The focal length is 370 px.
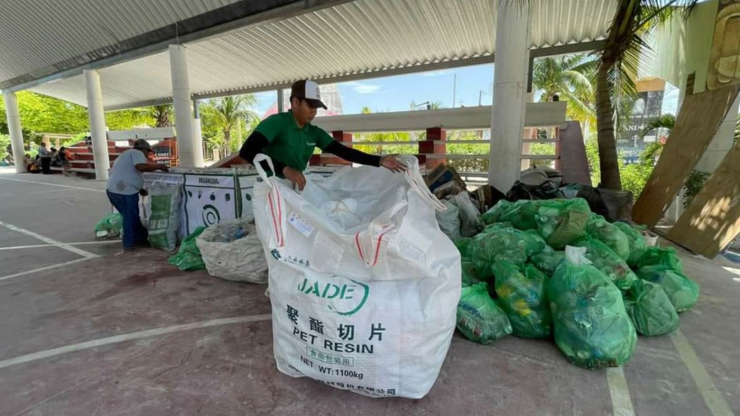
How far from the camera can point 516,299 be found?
2273mm

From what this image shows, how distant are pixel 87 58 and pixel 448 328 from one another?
15.9m

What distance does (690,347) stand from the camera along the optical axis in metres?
2.21

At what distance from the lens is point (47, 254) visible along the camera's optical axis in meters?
4.28

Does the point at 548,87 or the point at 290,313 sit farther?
the point at 548,87

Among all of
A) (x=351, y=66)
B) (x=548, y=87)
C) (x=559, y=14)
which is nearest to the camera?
(x=559, y=14)

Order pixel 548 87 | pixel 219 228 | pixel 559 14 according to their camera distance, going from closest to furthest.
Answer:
pixel 219 228 → pixel 559 14 → pixel 548 87

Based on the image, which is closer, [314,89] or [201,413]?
[201,413]

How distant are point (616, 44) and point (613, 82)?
907 mm

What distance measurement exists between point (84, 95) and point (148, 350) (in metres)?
22.1

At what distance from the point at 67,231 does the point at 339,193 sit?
210 inches

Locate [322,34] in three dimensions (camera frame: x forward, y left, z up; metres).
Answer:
(9.70, 1.27, 4.60)

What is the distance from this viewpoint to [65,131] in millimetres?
28609

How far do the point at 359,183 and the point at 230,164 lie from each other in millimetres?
6684

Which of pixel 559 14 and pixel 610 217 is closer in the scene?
pixel 610 217

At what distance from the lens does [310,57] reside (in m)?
11.0

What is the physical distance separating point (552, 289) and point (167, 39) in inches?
445

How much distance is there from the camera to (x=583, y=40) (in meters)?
8.18

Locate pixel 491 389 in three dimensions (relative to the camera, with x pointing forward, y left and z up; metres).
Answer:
(1.84, -0.61, -0.92)

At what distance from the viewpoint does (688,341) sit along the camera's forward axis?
2291 millimetres

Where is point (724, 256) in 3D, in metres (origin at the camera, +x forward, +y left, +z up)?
(3.92, -3.81, -0.52)

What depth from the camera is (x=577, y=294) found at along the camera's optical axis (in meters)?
2.05

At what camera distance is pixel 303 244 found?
1.74m
